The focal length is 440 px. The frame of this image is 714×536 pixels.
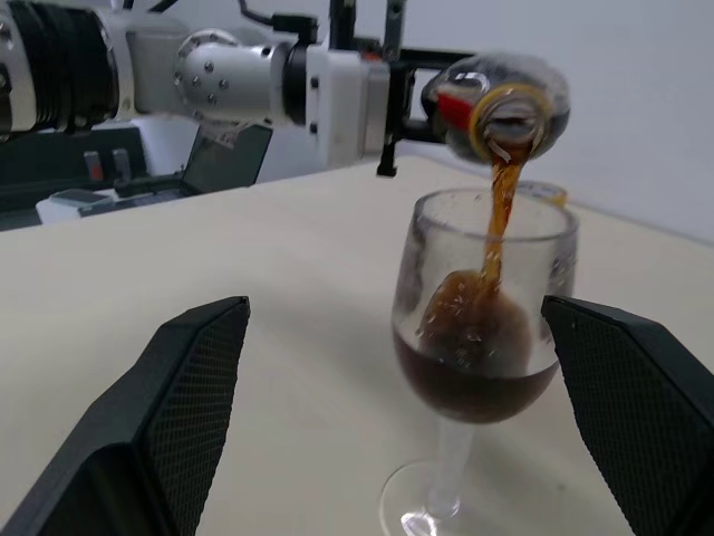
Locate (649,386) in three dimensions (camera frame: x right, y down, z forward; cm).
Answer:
(4.6, 1.8, 6.7)

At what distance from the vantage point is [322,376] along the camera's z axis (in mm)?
334

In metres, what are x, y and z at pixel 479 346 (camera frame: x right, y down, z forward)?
(0.047, 0.029, 0.161)

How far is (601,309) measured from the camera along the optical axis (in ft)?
0.282

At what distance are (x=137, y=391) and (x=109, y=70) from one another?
24.5 cm

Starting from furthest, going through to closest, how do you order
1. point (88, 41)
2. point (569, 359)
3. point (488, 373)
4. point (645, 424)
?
point (88, 41) > point (488, 373) > point (569, 359) > point (645, 424)

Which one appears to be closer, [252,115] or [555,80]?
[555,80]

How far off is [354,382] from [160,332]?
265mm

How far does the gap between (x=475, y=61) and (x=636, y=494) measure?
172 millimetres

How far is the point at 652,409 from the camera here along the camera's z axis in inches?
2.63

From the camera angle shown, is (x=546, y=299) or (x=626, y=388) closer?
(x=626, y=388)

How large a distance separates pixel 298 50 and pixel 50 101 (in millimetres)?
136

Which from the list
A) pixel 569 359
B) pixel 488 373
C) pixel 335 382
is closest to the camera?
pixel 569 359

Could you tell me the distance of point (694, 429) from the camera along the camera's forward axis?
0.199ft

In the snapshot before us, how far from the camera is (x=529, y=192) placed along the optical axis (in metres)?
0.635

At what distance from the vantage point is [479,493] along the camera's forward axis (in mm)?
251

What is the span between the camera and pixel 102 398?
63 millimetres

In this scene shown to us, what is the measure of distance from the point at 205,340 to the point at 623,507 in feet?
0.255

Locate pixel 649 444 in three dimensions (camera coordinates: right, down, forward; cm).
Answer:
(4.6, 2.7, 6.7)

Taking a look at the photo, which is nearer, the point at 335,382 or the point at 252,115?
the point at 252,115

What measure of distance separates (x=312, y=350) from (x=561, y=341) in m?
0.280

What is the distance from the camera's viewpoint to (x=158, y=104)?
0.260 m

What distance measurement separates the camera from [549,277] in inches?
6.07
